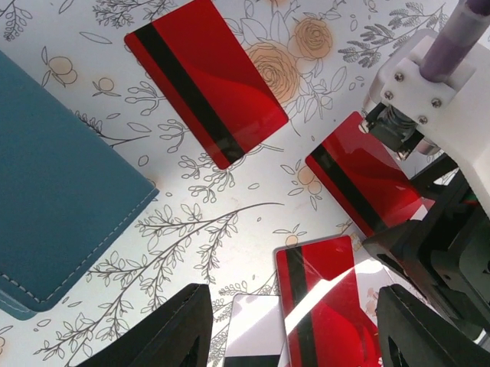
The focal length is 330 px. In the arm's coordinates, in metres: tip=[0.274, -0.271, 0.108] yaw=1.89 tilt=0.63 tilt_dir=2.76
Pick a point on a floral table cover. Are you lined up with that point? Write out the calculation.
Floral table cover: pixel (227, 214)
Where the gripper would land if lowered vertically: (221, 249)
Error right in the image: about 0.003 m
Error up in the image: about 0.020 m
Image right, in the arm's axes = (cos(yaw), sin(yaw)) = (cos(1.89), sin(1.89)) = (-0.314, 0.949)
Image up, in the arm's axes = (-sin(yaw), cos(yaw)) = (-0.949, -0.314)
Move = error right * image right + error up * image up = 0.003 * (-0.314, 0.949) + 0.020 * (-0.949, -0.314) = (-0.020, -0.003) m
New position = tip + move = (0.274, -0.271) + (-0.020, -0.003) = (0.254, -0.274) m
Length of the move = sqrt((-0.020)^2 + (-0.003)^2) = 0.02022 m
Lined up (within 0.02 m)? 0.02022 >= 0.02, so no
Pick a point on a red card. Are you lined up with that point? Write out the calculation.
Red card: pixel (186, 47)
Where the gripper would land if lowered vertically: (221, 249)
Error right in the image: about -0.019 m
Error up in the image: about 0.113 m
Image right, in the arm's axes = (cos(yaw), sin(yaw)) = (cos(1.89), sin(1.89)) = (-0.314, 0.949)
Image up, in the arm's axes = (-sin(yaw), cos(yaw)) = (-0.949, -0.314)
Move = error right * image right + error up * image up = -0.019 * (-0.314, 0.949) + 0.113 * (-0.949, -0.314) = (-0.101, -0.054) m
New position = tip + move = (0.274, -0.271) + (-0.101, -0.054) = (0.173, -0.325) m
Length of the move = sqrt((-0.101)^2 + (-0.054)^2) = 0.115 m
Lined up (within 0.02 m)? 0.115 >= 0.02, so no
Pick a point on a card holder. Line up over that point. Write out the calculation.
Card holder: pixel (57, 195)
Where the gripper would land if lowered vertically: (221, 249)
Error right in the image: about -0.071 m
Error up in the image: about 0.032 m
Image right, in the arm's axes = (cos(yaw), sin(yaw)) = (cos(1.89), sin(1.89)) = (-0.314, 0.949)
Image up, in the arm's axes = (-sin(yaw), cos(yaw)) = (-0.949, -0.314)
Move = error right * image right + error up * image up = -0.071 * (-0.314, 0.949) + 0.032 * (-0.949, -0.314) = (-0.008, -0.077) m
New position = tip + move = (0.274, -0.271) + (-0.008, -0.077) = (0.266, -0.348) m
Length of the move = sqrt((-0.008)^2 + (-0.077)^2) = 0.077 m
Lined up before the move (within 0.02 m)? 0.077 >= 0.02, so no
